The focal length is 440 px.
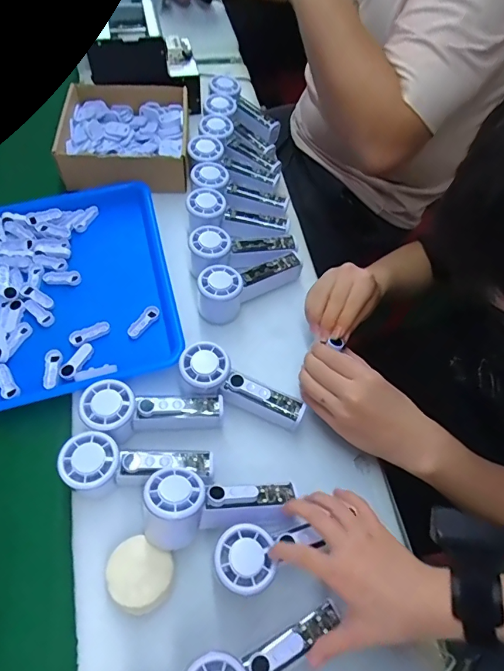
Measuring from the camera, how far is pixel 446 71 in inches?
21.71

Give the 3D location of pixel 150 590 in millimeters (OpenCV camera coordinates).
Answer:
(-94, 238, 411)

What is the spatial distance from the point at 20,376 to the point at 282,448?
0.331m

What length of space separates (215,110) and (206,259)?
32.5cm

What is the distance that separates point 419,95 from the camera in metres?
0.576

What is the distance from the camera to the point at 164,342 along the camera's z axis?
567mm

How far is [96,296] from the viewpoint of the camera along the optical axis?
60.5 centimetres

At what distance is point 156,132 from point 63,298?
0.349 m

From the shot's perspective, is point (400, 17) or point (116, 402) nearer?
point (116, 402)

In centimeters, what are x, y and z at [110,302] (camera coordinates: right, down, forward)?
(-19.2, -4.5, 59.8)

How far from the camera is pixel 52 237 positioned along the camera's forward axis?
644 mm

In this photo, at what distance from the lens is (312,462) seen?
1.687 ft

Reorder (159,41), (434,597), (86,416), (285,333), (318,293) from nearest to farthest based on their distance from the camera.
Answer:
(434,597), (86,416), (318,293), (285,333), (159,41)

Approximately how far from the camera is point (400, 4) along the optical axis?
57.0cm

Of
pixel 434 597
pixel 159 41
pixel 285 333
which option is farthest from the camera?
pixel 159 41

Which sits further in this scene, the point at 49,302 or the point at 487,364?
the point at 487,364

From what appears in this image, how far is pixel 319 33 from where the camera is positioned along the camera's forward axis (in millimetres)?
558

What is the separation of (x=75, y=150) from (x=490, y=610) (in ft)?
2.477

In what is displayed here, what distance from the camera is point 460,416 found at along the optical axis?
714mm

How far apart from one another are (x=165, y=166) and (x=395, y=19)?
0.372 m

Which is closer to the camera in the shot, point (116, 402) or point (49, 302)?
point (116, 402)

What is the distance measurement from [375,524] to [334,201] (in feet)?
1.966

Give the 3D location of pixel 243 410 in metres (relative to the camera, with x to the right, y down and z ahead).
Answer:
(-0.010, 0.088, 0.519)
